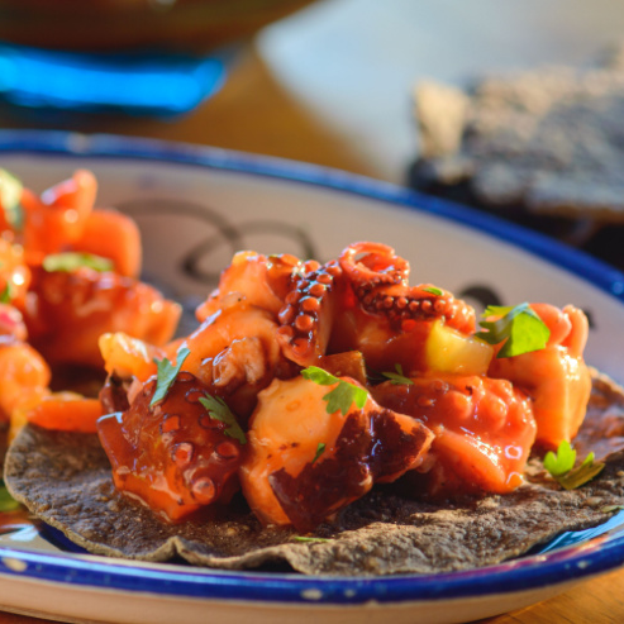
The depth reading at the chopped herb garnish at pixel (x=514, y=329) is 30 centimetres.
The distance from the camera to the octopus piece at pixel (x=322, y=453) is 28 centimetres.
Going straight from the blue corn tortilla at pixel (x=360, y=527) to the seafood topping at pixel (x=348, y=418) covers 2 centimetres.
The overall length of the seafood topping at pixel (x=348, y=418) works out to 9 centimetres.
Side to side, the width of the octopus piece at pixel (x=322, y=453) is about 4 centimetres.
